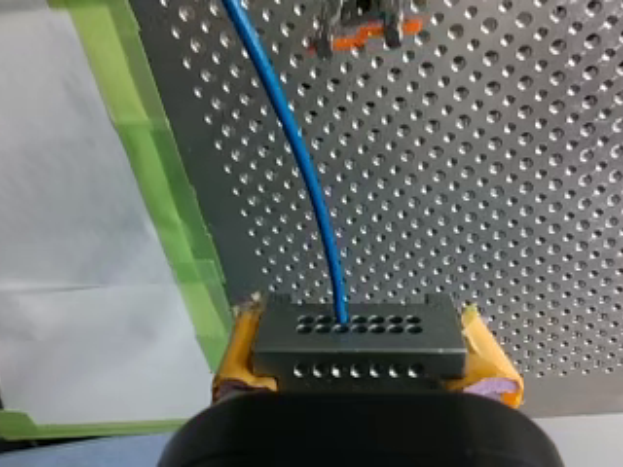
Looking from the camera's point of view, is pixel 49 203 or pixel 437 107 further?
pixel 49 203

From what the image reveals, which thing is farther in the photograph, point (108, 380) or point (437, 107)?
point (108, 380)

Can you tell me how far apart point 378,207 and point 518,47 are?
147mm

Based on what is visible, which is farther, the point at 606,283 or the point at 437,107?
the point at 606,283

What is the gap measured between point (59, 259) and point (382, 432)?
502 mm

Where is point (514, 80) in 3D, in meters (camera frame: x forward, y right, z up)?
(0.370, 0.130, 0.097)

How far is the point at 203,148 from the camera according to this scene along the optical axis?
42.9 centimetres

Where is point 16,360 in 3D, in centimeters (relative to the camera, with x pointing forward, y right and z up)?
(62.9, -30.6, -13.3)

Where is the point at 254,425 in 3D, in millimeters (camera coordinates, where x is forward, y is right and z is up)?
(80, -8, -26)

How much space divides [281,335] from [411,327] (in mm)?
27

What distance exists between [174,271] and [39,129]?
0.15 m

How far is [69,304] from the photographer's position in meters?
0.56

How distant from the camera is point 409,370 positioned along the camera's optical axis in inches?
4.46

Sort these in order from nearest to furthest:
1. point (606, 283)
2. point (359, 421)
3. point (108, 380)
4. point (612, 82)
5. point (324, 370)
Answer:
1. point (359, 421)
2. point (324, 370)
3. point (612, 82)
4. point (606, 283)
5. point (108, 380)

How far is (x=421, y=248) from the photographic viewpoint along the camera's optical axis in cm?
46.0

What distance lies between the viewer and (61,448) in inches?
27.20

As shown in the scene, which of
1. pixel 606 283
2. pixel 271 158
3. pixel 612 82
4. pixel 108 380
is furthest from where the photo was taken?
pixel 108 380

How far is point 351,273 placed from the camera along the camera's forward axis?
48.6 cm

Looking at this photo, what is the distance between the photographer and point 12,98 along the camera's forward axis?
1.403ft

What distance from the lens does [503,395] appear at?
114 millimetres

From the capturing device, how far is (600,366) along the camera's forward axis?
0.52 metres

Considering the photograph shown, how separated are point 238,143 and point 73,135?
0.399 ft
